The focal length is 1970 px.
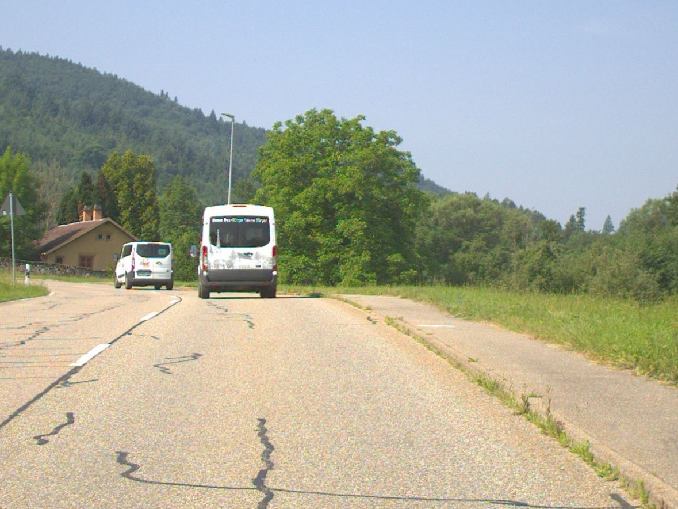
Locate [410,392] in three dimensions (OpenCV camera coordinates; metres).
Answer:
(0.60, 1.14, 16.53)

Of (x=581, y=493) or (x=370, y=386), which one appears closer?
(x=581, y=493)

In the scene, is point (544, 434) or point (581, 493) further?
point (544, 434)

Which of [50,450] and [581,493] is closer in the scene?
[581,493]

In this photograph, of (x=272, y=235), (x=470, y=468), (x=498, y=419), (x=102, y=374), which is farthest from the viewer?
(x=272, y=235)

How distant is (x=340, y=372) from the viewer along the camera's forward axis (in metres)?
18.8

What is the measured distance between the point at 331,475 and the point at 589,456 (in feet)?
5.42

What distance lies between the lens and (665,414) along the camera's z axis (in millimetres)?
14096

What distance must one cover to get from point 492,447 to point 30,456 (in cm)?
297

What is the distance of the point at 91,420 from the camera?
1399 cm

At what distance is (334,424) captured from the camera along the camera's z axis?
14.0 m

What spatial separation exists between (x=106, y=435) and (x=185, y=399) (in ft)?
8.86

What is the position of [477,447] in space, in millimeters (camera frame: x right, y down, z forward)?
(885, 1224, 12661)

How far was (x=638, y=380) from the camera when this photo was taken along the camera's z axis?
17072 mm

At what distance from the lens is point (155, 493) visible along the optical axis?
1044cm

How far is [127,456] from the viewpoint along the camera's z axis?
12.0 metres

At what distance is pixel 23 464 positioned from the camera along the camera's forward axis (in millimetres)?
11448

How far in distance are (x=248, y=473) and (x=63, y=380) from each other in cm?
654

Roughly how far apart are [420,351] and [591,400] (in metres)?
7.16

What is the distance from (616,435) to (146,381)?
238 inches

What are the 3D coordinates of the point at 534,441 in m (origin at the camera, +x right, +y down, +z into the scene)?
(1.28, 1.22, 13.01)

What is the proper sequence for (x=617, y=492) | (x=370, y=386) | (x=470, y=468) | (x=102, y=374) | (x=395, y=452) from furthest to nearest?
(x=102, y=374) → (x=370, y=386) → (x=395, y=452) → (x=470, y=468) → (x=617, y=492)

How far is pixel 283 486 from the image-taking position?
1074 centimetres
